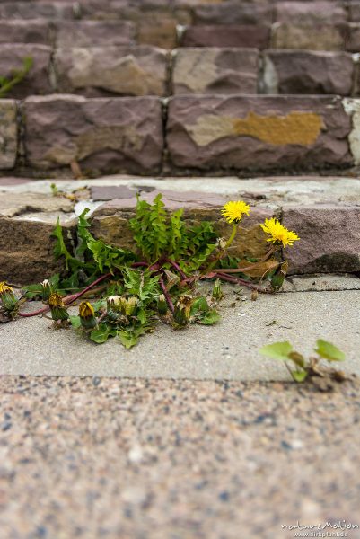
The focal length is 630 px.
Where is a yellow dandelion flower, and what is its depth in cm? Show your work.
Position in the image: (278, 233)
Endpoints: (264, 223), (295, 241)
Apparent size = √((295 − 264)² + (241 − 223)²) = 36 px
Real size ≈ 3.8 cm
Depth = focal length × real size ÷ apparent size = 630 × 3.8 ÷ 36 = 66.5 cm
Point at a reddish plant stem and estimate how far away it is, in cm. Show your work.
Position in the image: (68, 297)
Endpoints: (23, 317), (111, 275)
Apparent size = √((111 − 23)² + (317 − 275)²) = 98 px
Real size ≈ 10.1 cm
Depth = focal length × real size ÷ apparent size = 630 × 10.1 ÷ 98 = 64.9 cm
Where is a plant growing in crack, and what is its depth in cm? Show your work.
Position in the image: (309, 364)
Endpoints: (260, 349), (346, 375)
Apparent size = √((346 − 260)² + (375 − 349)²) = 90 px
Real size ≈ 7.5 cm
Depth = focal length × real size ÷ apparent size = 630 × 7.5 ÷ 90 = 52.5 cm
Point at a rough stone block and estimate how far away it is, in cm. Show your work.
Position in the image: (257, 132)
Endpoints: (167, 132), (348, 132)
Apparent size = 348 − 167 = 181 px
Real size ≈ 25.6 cm
Depth = focal length × real size ÷ apparent size = 630 × 25.6 ÷ 181 = 89.1 cm
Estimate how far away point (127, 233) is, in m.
0.714
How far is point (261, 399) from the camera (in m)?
0.506
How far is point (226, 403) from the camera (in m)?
0.504
